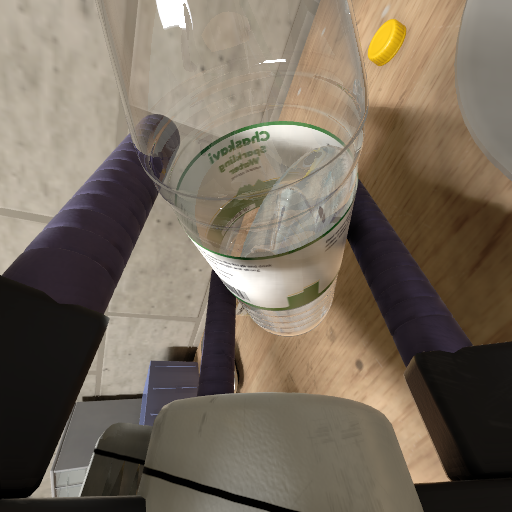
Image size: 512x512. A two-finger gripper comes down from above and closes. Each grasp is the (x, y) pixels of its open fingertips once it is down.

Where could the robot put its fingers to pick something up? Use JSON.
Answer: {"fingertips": [[367, 76], [414, 7]]}

